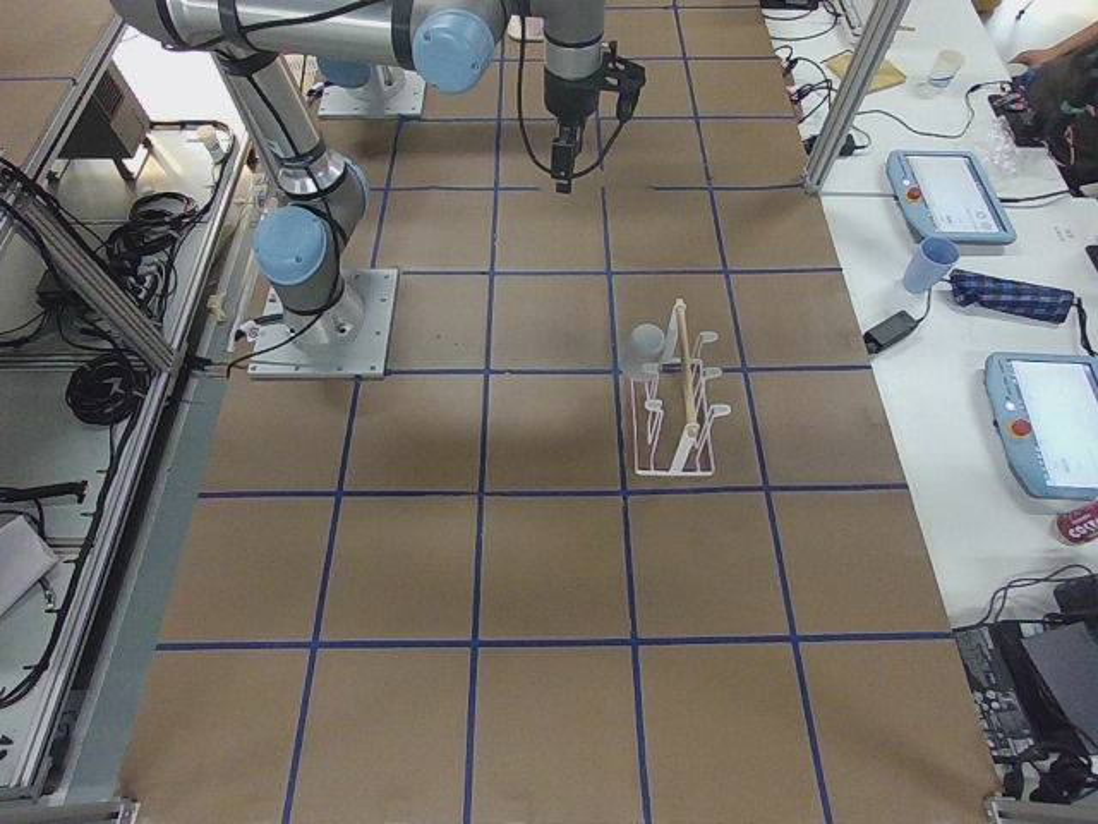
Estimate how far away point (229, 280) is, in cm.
231.5
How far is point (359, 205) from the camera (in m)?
1.141
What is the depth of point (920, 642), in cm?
93.7
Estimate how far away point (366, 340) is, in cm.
120.0
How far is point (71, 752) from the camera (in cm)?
158.6
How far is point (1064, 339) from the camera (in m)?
1.298
